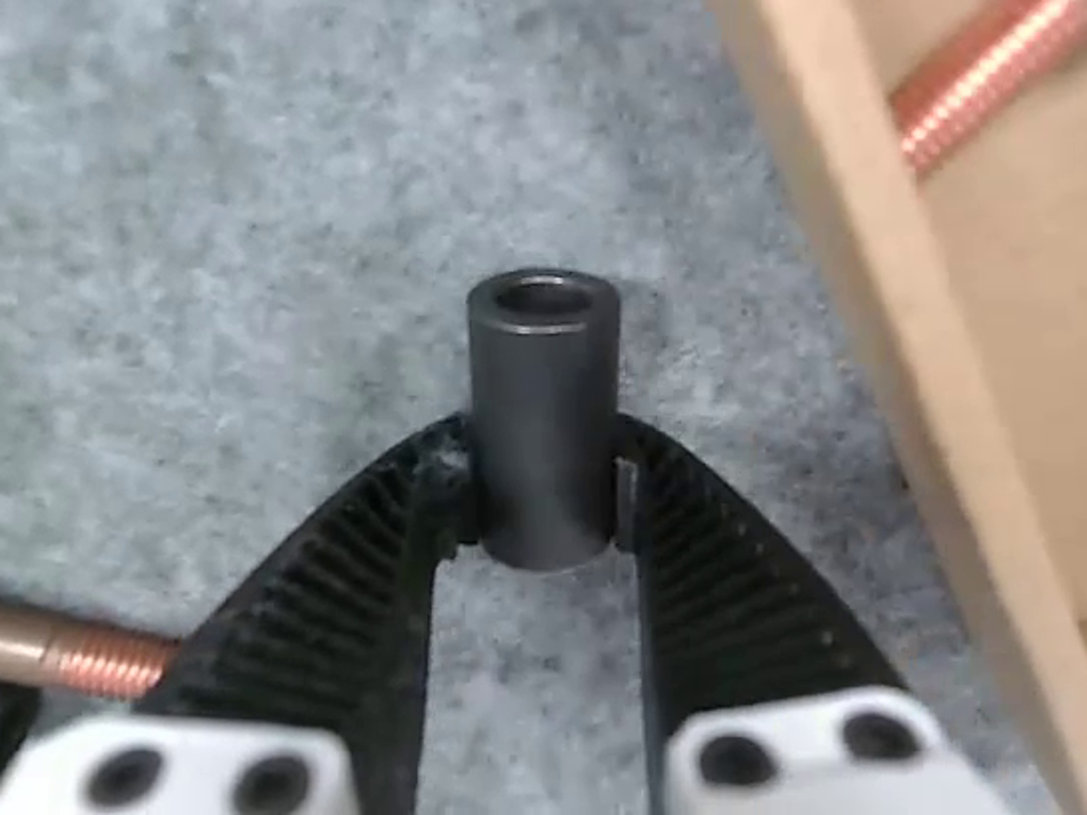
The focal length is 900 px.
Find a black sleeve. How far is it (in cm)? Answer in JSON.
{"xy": [544, 408], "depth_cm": 10.5}
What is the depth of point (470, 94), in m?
0.106
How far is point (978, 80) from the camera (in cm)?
9.9
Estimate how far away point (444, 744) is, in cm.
14.6
